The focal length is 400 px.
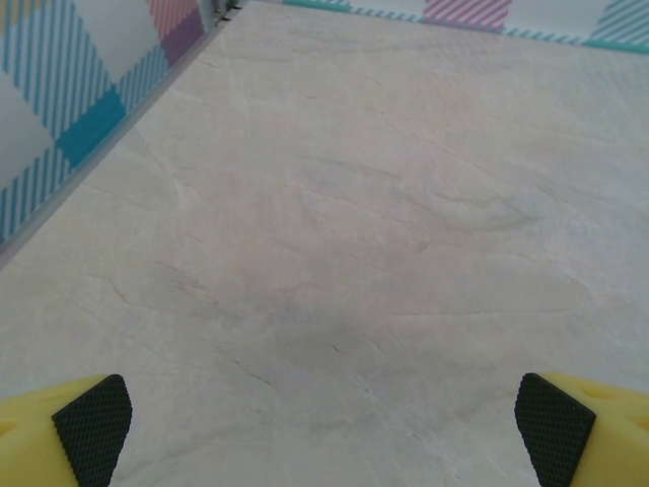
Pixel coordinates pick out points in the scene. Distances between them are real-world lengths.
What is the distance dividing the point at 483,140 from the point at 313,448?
25.4 centimetres

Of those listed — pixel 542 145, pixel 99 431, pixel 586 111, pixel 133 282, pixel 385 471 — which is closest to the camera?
pixel 99 431

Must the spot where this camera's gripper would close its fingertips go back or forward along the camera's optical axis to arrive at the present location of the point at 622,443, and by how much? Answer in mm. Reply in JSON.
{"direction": "back", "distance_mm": 30}

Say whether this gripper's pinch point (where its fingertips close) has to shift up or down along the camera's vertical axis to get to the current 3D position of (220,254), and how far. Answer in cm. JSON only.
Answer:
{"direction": "up", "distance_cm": 2.9}

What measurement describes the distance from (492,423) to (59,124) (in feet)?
1.29

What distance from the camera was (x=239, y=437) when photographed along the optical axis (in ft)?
0.65

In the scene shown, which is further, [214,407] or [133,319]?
[133,319]

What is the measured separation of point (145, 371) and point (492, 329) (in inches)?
7.66

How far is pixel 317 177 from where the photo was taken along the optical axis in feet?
0.97

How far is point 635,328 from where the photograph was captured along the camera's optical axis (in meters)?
0.22

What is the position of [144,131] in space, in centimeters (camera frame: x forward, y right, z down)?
(32.9, -14.5, -9.4)

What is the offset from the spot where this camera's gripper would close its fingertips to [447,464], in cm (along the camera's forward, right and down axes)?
(9.5, 6.0, 6.9)

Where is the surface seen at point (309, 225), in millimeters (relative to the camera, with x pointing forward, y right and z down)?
(270, -6, -13)

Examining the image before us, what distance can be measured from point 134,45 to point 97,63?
2.06 inches

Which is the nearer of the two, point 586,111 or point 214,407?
point 214,407

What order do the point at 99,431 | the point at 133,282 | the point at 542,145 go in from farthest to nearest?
the point at 542,145, the point at 133,282, the point at 99,431

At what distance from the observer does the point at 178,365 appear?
21.8 cm

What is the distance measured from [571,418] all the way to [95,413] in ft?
0.31

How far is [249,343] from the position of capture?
8.83 inches

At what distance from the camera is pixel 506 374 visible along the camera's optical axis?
0.689 feet

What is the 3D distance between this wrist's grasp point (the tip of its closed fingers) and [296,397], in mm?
123

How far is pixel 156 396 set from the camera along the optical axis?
8.24 inches

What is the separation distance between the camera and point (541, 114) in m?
0.33

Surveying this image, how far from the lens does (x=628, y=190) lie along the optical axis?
10.99 inches

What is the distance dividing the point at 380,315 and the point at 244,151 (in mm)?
168

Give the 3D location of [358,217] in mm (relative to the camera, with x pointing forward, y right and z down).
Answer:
(272, 27, -19)

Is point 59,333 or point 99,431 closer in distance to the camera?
point 99,431
